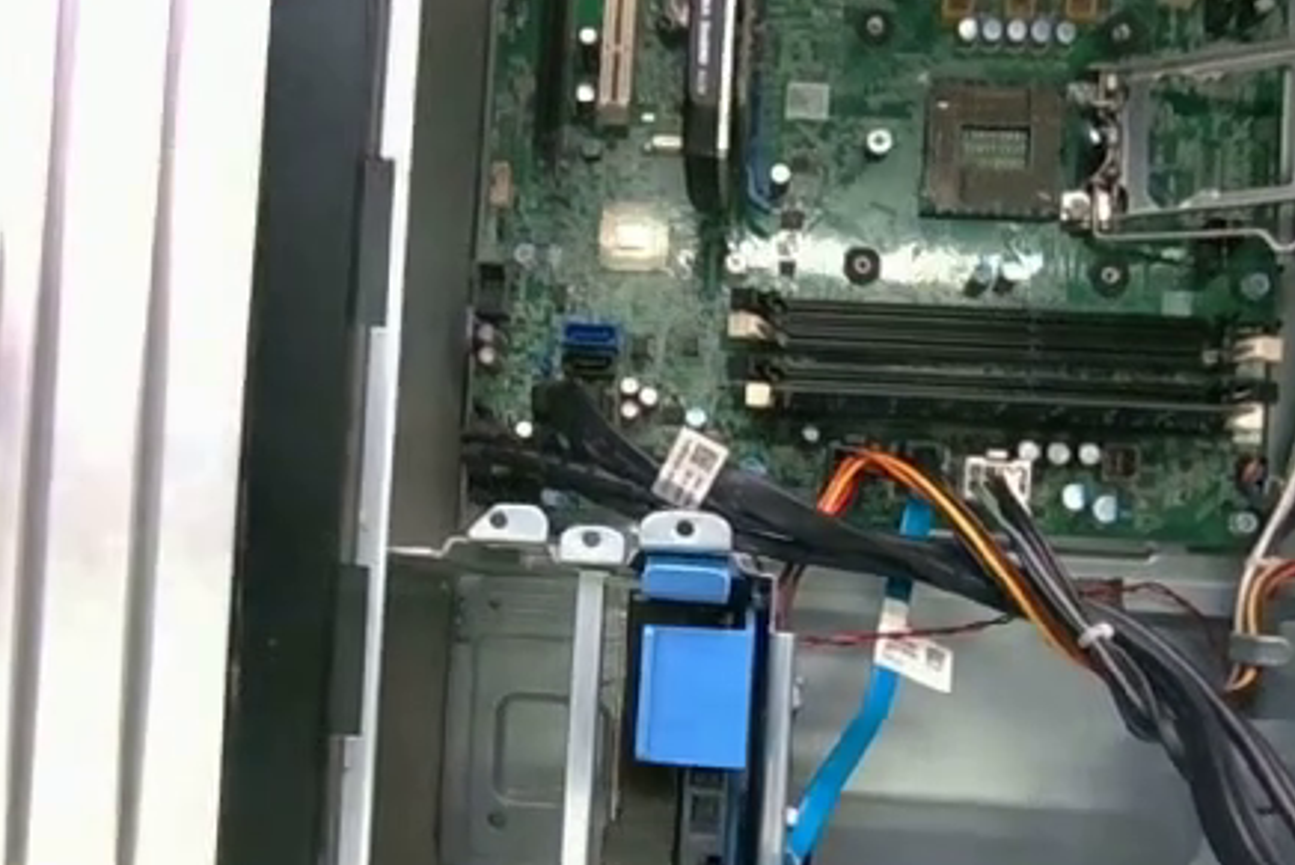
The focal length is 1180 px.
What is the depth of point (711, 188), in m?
0.319
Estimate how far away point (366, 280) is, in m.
0.218
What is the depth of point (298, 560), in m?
0.214
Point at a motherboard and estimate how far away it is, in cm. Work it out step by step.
Position in the image: (818, 203)
Endpoints: (486, 157), (1210, 204)
Apparent size = √((1210 − 486)² + (204 − 157)²) = 726 px
Actual size ≈ 21.7 cm
Distance from the camera = focal length × actual size ÷ apparent size = 1180 × 21.7 ÷ 726 = 35.3 cm
